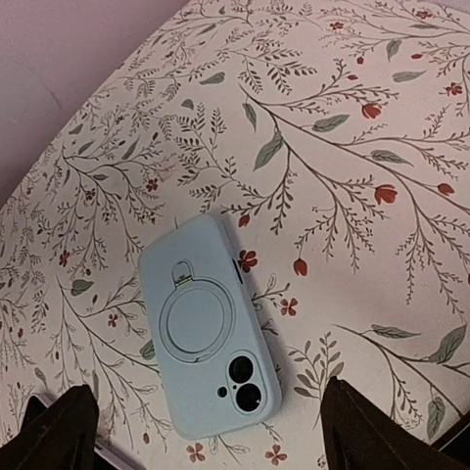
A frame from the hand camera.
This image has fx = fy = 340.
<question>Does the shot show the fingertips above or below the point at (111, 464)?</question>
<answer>above</answer>
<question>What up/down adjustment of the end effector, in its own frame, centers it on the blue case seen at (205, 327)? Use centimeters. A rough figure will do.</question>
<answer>down by 6</answer>
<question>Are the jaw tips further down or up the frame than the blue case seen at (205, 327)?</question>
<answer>down</answer>
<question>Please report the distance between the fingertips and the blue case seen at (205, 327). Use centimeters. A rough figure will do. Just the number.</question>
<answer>12</answer>
